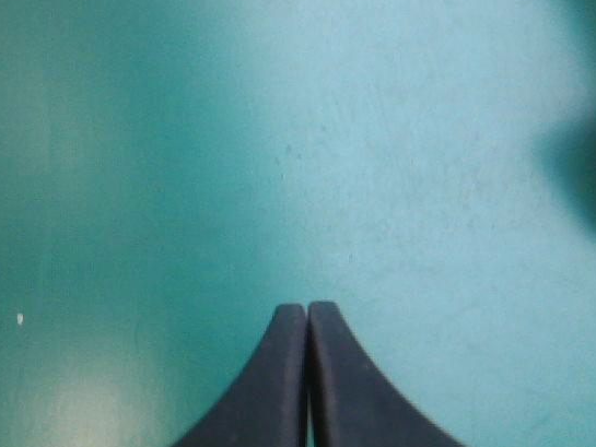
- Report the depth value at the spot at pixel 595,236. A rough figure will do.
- 14 inches
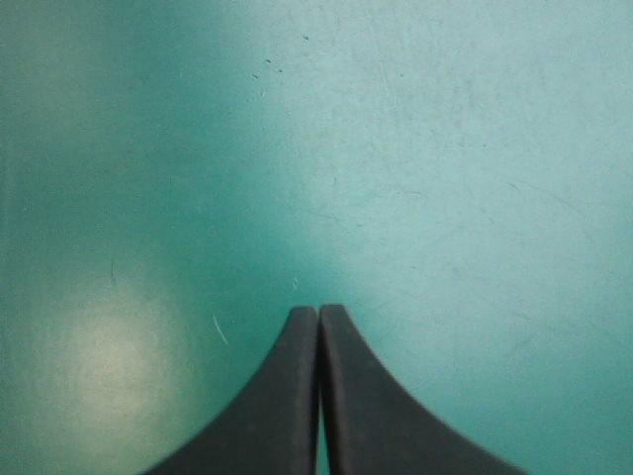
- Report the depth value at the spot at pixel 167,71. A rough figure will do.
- 13 inches
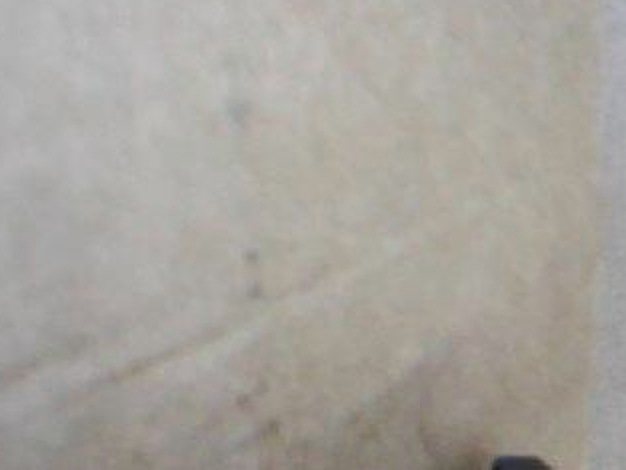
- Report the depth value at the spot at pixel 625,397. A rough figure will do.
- 7 inches
